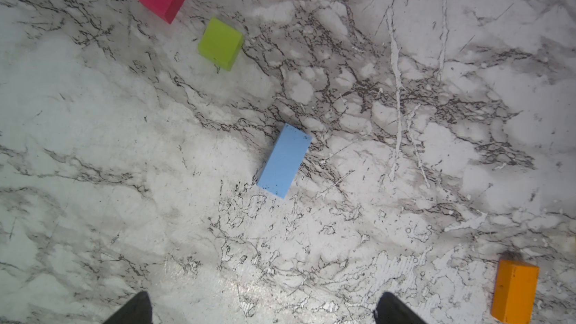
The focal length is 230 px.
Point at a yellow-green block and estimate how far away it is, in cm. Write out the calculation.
Location: (220, 45)
Endpoints: (203, 35), (238, 52)
Size in pixels = sqrt((238 - 203)^2 + (52 - 35)^2) = 39 px
Physical size ≈ 3.3 cm
Distance = focal length * physical size / size in pixels = 230 * 3.3 / 39 = 19.5 cm
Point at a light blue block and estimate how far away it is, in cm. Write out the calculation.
Location: (291, 146)
Endpoints: (270, 154), (298, 168)
Size in pixels = sqrt((298 - 270)^2 + (168 - 154)^2) = 31 px
Physical size ≈ 2.8 cm
Distance = focal length * physical size / size in pixels = 230 * 2.8 / 31 = 20.8 cm
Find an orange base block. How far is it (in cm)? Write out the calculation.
Location: (517, 273)
Endpoints: (509, 323), (520, 261)
Size in pixels = sqrt((520 - 509)^2 + (323 - 261)^2) = 63 px
Physical size ≈ 6.1 cm
Distance = focal length * physical size / size in pixels = 230 * 6.1 / 63 = 22.3 cm
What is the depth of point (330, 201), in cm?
23.4
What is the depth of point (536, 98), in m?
0.24
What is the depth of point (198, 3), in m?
0.22
